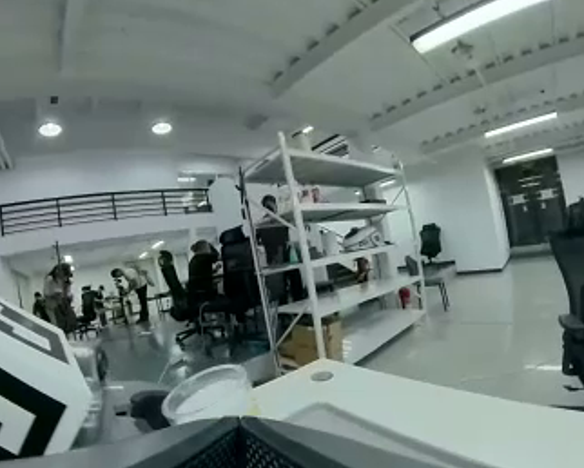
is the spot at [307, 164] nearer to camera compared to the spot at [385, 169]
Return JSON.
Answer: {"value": true}
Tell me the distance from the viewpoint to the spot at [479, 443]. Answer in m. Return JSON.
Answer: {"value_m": 0.26}
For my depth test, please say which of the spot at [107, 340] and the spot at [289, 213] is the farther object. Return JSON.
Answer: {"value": "spot at [107, 340]"}
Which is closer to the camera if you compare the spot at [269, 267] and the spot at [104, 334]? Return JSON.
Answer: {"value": "spot at [269, 267]"}
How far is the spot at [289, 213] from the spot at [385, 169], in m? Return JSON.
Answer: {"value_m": 1.32}
